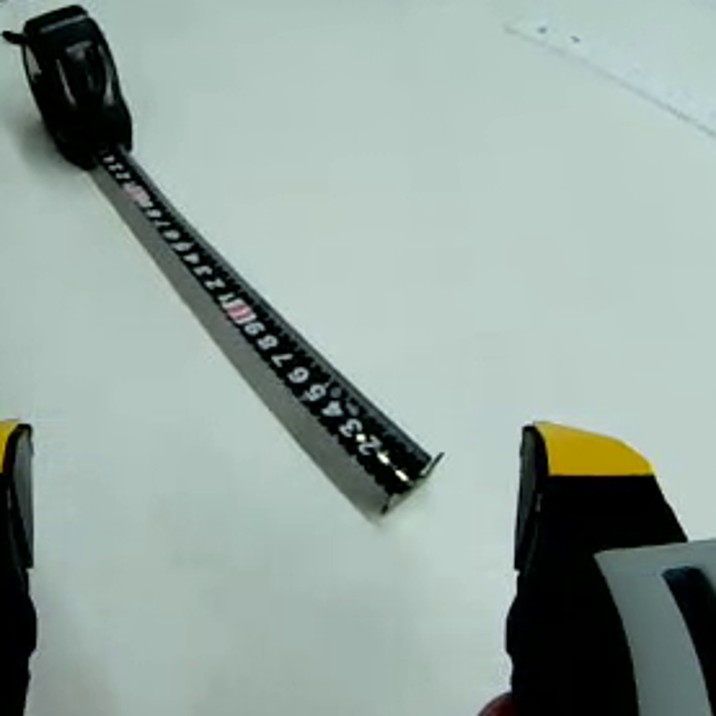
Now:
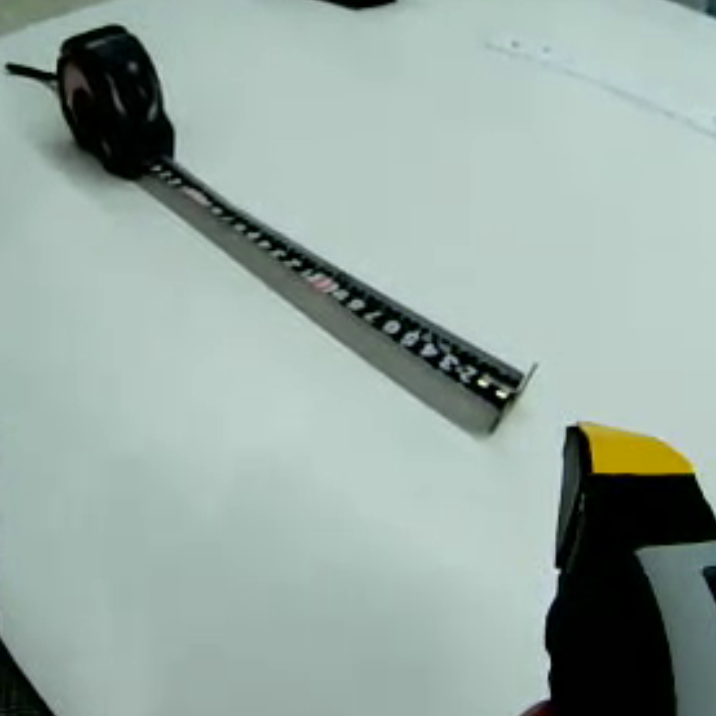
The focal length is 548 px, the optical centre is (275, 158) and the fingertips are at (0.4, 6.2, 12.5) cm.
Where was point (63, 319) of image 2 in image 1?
out of view
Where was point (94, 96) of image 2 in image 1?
[46, 84]
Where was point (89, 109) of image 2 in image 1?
[44, 96]
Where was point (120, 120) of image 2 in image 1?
[70, 109]
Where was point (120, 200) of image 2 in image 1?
[70, 190]
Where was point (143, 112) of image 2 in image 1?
[95, 101]
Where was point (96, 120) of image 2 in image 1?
[51, 107]
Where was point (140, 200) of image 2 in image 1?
[89, 192]
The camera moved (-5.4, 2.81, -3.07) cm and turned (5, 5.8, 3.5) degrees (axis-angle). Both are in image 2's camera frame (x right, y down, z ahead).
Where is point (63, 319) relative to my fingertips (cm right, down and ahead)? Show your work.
Same point in image 1: out of view, so can't triangulate
Estimated depth ≈ 23.7 cm
Right of the camera ≈ -10.0 cm
Down from the camera ≈ 7.6 cm
From the fingertips = (right, down, depth) − fingertips = (-10.0, 7.6, 23.7) − (0.4, 6.2, 12.5) = (-10.4, 1.4, 11.2) cm
Between the fingers? no
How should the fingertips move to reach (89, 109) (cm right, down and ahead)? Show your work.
Same point in image 1: (44, 96)
Lens distortion: large, but it mostly cancels out here
Corrected for the turn = (44, 96) rotated by (-5, -5.8, -3.5) degrees = (-25, 159)
Disparity in x = -25 − 89 = -114 px
Pixels from centre = -25 − 275 = -300 px
Depth = (focal length × move right − pixels from centre × move ahead) ÷ disparity = (548 × (-5.4) − (-300) × (-3.07)) ÷ (-114) = (-2959.2 − 921) ÷ (-114) = -3880.2 ÷ (-114) = 34.0 cm
Right of the camera ≈ -12.1 cm
Down from the camera ≈ -3.2 cm
From the fingertips = (right, down, depth) − fingertips = (-12.1, -3.2, 34.0) − (0.4, 6.2, 12.5) = (-12.5, -9.4, 21.5) cm
Between the fingers? no
